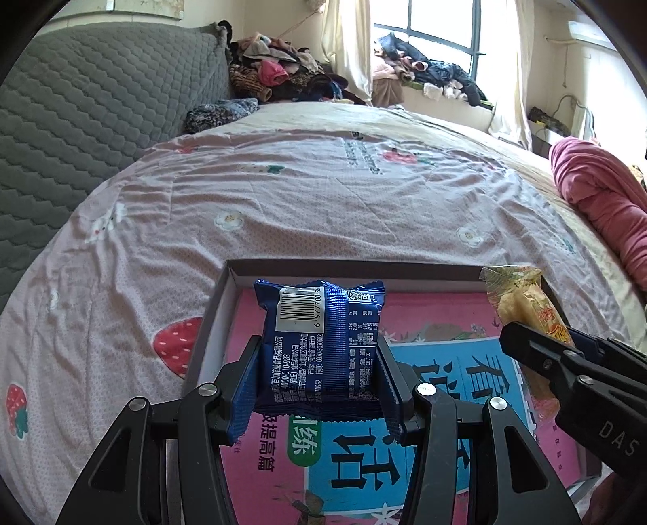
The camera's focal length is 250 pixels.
**Question:** From the camera, how far is the spot at (189, 267)? In mm, please. Use a full sentence.
**Answer:** The spot at (189, 267) lies at roughly 215 mm from the camera.

**Question:** Does the spot at (318, 303) lie beyond 150 mm of the camera? Yes or no?
**Answer:** no

**Question:** How much distance lies between the spot at (318, 303) and the spot at (189, 267), point to point? In mm, please. Use a full sentence.
**Answer:** The distance from the spot at (318, 303) to the spot at (189, 267) is 160 mm.

**Question:** Could you figure out which of the spot at (457, 109) and the spot at (311, 156) is farther away? Use a full sentence.
**Answer:** Out of the spot at (457, 109) and the spot at (311, 156), the one further from the camera is the spot at (457, 109).

**Question:** Does the spot at (412, 455) appear deeper in the image than the spot at (337, 67)? Yes or no?
**Answer:** no

**Question:** what depth is the spot at (341, 80) at
In mm, please. Use a full sentence.
**Answer:** The distance from the camera to the spot at (341, 80) is 1452 mm.

**Question:** Calculate the distance from the spot at (311, 156) to the spot at (341, 80). In mm, please. Use a full sentence.
**Answer:** distance from the spot at (311, 156) to the spot at (341, 80) is roughly 1669 mm

